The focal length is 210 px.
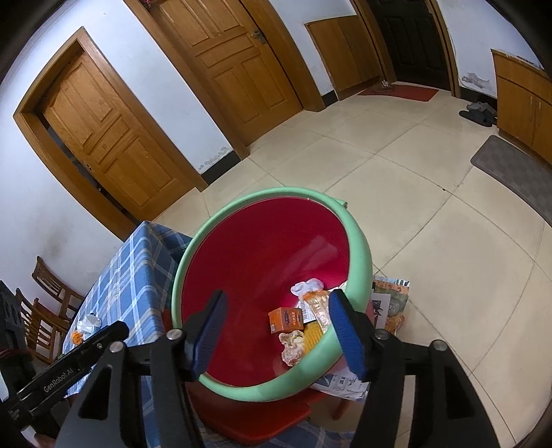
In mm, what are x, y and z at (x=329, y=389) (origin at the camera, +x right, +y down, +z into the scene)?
(94, 268, 299)

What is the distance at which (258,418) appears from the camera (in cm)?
19.1

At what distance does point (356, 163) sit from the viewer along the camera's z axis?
105.5cm

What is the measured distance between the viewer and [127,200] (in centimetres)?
172.7

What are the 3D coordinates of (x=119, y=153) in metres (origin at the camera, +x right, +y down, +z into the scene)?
(-1.425, -0.785, 1.414)

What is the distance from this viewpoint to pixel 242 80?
1.500 m

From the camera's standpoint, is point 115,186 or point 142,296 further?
point 115,186

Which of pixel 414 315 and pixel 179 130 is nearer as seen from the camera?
pixel 414 315

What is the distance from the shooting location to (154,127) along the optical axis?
1251 millimetres

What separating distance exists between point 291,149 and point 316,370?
154.8 cm

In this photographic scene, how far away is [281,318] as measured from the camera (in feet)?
1.207

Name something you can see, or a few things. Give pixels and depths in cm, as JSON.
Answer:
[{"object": "basin", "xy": [359, 248], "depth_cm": 15.3}, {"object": "red stool", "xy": [248, 420], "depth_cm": 17.8}, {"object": "orange box", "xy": [286, 319], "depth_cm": 36.9}, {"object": "white wad", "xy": [307, 286], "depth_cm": 39.6}]

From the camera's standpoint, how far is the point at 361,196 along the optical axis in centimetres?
90.5

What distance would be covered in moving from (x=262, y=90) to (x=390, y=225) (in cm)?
172.2

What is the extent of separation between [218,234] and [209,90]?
1.769 metres

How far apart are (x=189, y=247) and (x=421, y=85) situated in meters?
2.503

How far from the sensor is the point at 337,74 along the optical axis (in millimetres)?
1535

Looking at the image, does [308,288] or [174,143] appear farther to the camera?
[174,143]
